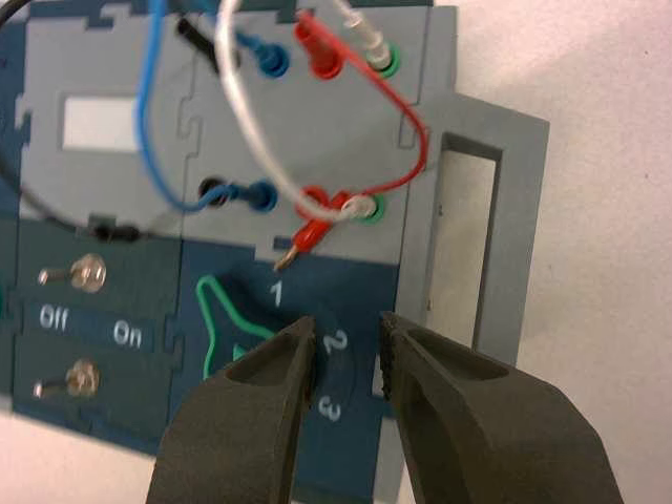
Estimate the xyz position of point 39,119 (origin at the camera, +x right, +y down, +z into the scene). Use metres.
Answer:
(-0.150, -0.067, 0.219)

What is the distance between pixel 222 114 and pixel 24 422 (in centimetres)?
31.9

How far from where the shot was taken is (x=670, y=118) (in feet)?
0.741

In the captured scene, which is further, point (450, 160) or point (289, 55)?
point (450, 160)

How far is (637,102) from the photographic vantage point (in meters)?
0.229

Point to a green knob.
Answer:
(225, 329)

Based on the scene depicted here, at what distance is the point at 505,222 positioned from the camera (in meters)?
0.168

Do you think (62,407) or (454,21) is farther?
(62,407)

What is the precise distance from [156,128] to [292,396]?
0.539 feet

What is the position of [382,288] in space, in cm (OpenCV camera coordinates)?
(1.9, 1.5, 18.0)

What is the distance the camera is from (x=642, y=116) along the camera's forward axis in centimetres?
22.9

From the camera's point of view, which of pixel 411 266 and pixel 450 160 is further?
pixel 450 160

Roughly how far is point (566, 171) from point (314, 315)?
0.515 feet

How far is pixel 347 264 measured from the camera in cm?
18.3

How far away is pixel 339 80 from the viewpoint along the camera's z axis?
0.180 metres

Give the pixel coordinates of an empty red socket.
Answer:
(312, 198)

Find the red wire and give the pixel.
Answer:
(423, 153)

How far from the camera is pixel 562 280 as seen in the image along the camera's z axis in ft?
0.797

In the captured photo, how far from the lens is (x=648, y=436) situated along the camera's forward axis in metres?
0.238

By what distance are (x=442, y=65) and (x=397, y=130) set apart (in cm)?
2.9
